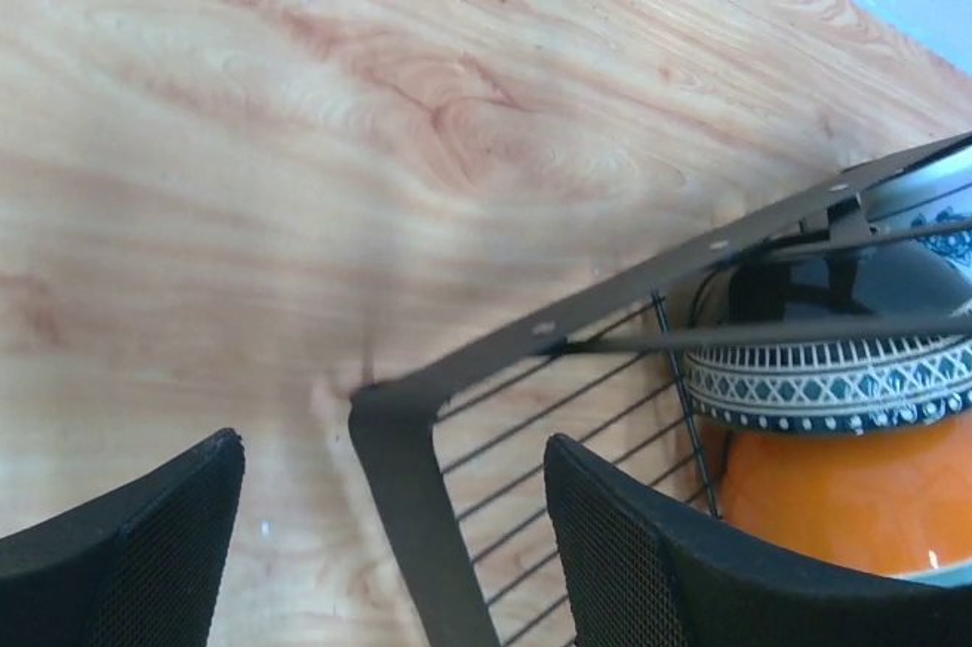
Give the lateral move that would center the gripper on the blue-and-white patterned bowl at [879, 384]. Report lengths in centimetres. No need to be exact.

17 centimetres right

Question for the scene: gripper goes 11 centimetres ahead in its facing direction — is the blue-and-white patterned bowl at [879, 384] still beyond it? Yes or no?

no

Quick one: fingertip distance to the orange bowl at [883, 502], in centimetres? No need to be exact.

20 centimetres

